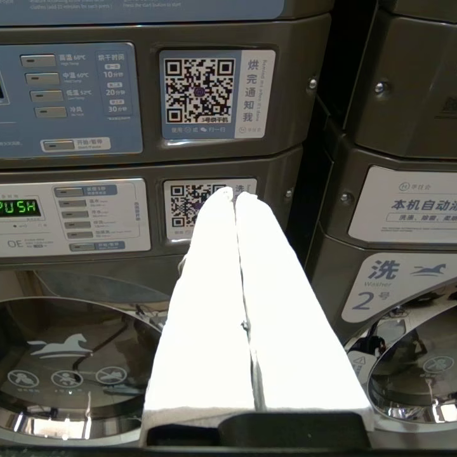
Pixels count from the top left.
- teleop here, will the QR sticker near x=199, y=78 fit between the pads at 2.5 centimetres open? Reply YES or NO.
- NO
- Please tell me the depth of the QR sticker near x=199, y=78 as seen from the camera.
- That's 36.5 centimetres.
